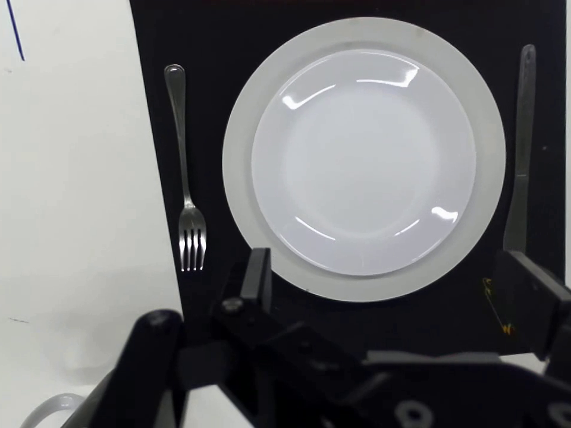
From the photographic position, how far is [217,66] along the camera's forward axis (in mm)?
359

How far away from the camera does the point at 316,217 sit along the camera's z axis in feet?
1.201

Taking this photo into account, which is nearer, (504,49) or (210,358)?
(210,358)

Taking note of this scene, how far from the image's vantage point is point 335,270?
0.357 m

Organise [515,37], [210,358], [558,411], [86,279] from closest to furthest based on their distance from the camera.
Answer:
1. [558,411]
2. [210,358]
3. [515,37]
4. [86,279]

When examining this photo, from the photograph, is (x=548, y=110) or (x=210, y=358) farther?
(x=548, y=110)

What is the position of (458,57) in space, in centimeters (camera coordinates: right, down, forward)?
(14.3, -13.0, 33.1)

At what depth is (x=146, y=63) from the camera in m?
0.362

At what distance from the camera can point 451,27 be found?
34.5 cm

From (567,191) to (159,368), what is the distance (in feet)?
1.318

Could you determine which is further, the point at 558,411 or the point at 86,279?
the point at 86,279

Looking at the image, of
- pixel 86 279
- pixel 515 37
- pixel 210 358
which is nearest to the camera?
pixel 210 358

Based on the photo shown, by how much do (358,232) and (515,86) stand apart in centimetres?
18.8

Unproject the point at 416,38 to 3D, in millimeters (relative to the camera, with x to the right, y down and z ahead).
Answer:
(108, -144, 330)

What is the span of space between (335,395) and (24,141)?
404 millimetres

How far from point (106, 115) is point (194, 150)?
85 millimetres

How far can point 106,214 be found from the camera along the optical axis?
1.274 ft

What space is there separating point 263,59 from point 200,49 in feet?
0.184

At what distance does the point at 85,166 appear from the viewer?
381 millimetres

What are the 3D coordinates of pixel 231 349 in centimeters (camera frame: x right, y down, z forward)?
(-1.4, 3.5, 10.7)

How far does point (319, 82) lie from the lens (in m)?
0.345

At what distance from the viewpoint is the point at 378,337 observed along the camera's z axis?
0.396 m

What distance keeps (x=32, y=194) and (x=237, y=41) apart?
0.774 ft
